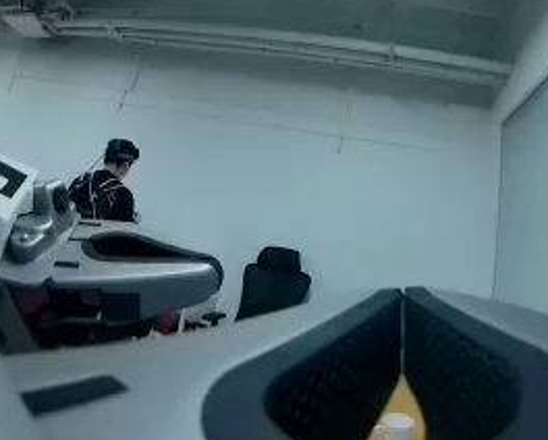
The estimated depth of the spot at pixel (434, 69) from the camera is 6.8 ft.
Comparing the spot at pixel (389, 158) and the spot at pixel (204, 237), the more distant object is the spot at pixel (204, 237).
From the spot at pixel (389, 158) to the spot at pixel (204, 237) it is 5.9 ft.
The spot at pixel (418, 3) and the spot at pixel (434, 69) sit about 2.0 ft from each other.
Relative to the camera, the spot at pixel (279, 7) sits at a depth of 9.0 ft.
